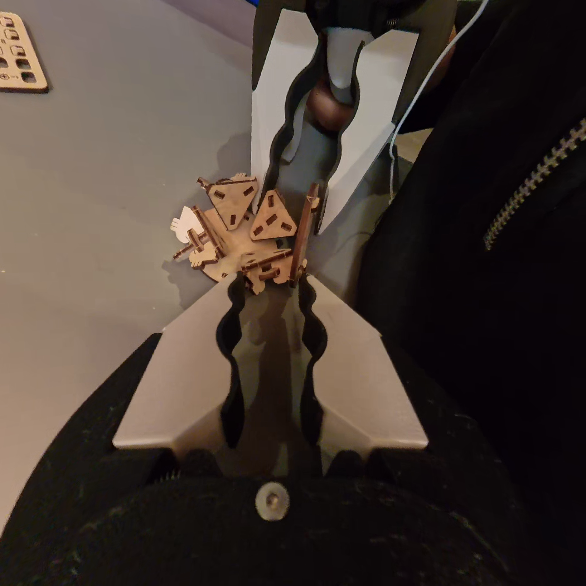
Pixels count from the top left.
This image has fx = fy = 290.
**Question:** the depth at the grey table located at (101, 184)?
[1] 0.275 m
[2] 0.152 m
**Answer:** [2] 0.152 m

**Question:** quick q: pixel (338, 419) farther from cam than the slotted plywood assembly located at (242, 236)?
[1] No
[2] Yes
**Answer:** [1] No

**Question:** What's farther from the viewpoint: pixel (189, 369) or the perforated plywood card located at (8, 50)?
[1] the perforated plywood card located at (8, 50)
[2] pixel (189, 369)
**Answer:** [1] the perforated plywood card located at (8, 50)

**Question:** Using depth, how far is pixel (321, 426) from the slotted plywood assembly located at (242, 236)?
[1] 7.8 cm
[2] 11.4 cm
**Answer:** [2] 11.4 cm

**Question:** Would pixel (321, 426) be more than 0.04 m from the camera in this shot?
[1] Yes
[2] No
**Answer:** [1] Yes

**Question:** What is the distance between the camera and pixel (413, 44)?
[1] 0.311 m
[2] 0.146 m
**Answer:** [2] 0.146 m

